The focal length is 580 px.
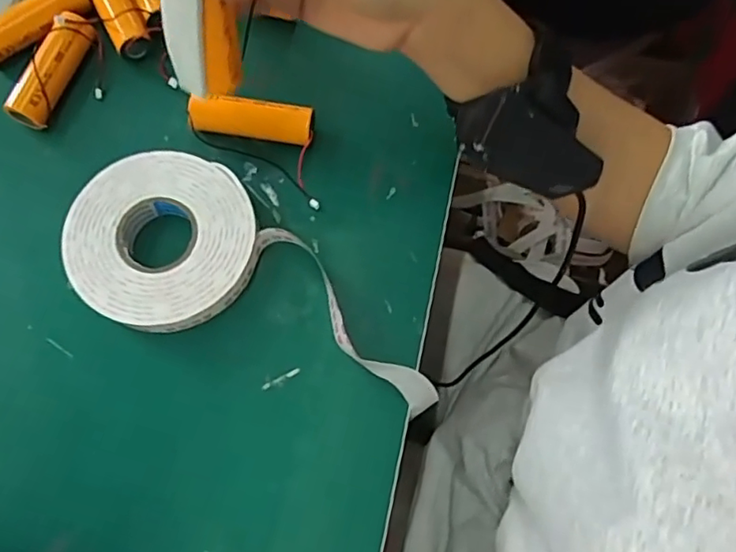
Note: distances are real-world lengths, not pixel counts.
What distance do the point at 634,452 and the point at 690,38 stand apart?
30.30 inches

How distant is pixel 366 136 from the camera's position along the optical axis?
35.7 centimetres

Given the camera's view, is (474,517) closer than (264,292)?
No

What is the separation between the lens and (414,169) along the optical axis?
346 mm

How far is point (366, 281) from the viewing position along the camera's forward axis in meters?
0.329

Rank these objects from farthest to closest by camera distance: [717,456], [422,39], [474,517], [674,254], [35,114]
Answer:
1. [474,517]
2. [35,114]
3. [674,254]
4. [422,39]
5. [717,456]

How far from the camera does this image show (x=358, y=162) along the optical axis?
350mm

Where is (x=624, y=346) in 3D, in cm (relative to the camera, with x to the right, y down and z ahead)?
(11.2, 3.1, 25.3)

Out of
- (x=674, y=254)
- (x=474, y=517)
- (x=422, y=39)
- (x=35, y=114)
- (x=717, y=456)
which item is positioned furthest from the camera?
(x=474, y=517)

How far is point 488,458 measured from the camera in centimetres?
39.6

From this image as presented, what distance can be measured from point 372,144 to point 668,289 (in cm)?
18.4

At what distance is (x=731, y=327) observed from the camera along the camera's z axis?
0.218 meters

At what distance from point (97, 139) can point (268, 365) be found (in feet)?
0.585

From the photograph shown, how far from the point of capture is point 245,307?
32.3 cm

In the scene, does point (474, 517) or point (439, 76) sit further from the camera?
point (474, 517)

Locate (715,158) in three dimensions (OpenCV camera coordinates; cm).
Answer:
(18.0, -6.1, 30.0)

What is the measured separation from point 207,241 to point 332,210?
7.4cm

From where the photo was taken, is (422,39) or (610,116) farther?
(610,116)

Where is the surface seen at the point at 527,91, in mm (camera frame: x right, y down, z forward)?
(72, -83, 261)

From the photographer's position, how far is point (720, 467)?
0.647 feet

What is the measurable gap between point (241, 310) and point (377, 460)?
0.111m

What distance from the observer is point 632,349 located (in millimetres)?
248

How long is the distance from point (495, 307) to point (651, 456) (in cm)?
33.9
